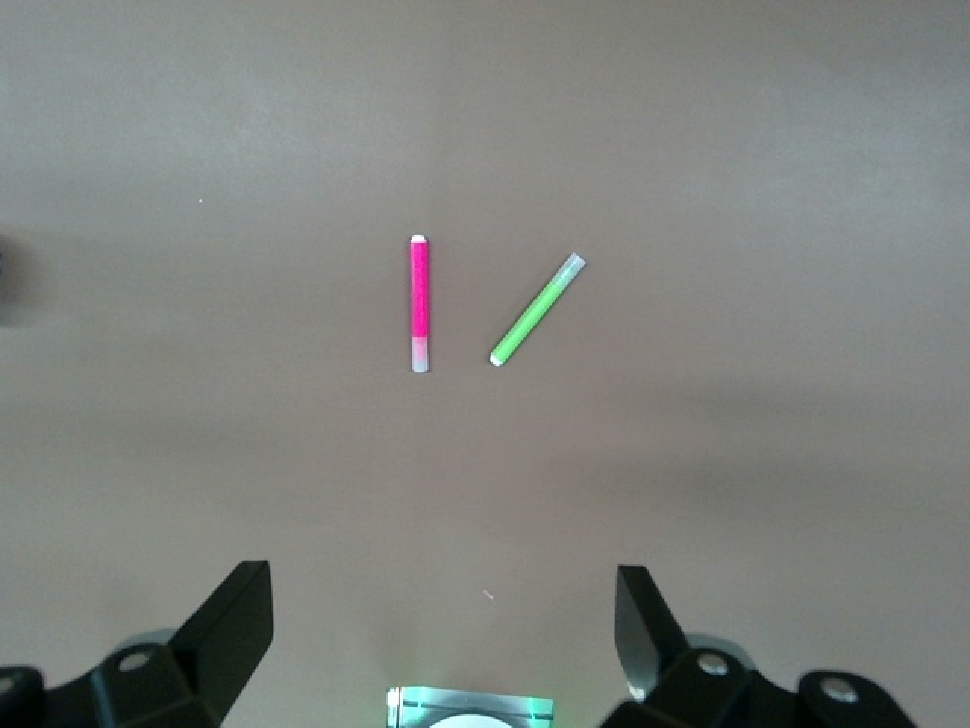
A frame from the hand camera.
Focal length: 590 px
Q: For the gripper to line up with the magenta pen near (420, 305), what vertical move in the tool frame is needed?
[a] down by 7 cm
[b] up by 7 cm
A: [b] up by 7 cm
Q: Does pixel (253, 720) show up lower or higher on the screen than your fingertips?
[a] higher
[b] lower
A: [b] lower
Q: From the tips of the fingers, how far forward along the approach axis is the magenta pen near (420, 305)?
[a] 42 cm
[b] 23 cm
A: [a] 42 cm
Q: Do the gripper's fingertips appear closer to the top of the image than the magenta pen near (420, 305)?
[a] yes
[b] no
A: [b] no
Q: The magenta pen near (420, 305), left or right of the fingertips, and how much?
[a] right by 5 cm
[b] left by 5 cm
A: [b] left by 5 cm
